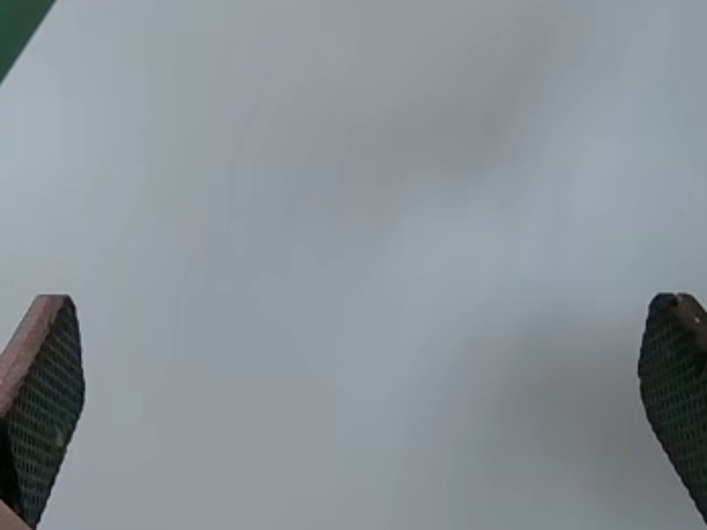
distance camera point 303,110
Give it in cm. Return JSON.
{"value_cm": 65.2}

distance from camera to point 157,147 (cm)? Return JSON.
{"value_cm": 61.5}

Estimate depth: point 632,133. Give it in cm. Return JSON.
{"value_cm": 68.1}

Depth comparison between point 537,17 and point 384,179: which is farther? Return JSON.
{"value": "point 537,17"}

Please tell me the depth of point 88,214 as seen from the camera. Give it in cm. Return JSON.
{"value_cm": 57.4}

distance camera point 301,340
Give it in cm. Return JSON.
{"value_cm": 55.8}

How far is point 537,17 from point 157,147 (cm)? Return JSON.
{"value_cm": 33.2}

If you stretched a string from point 88,214 straight to point 301,340, how long would it be (cm)? Return JSON.
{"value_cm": 16.4}

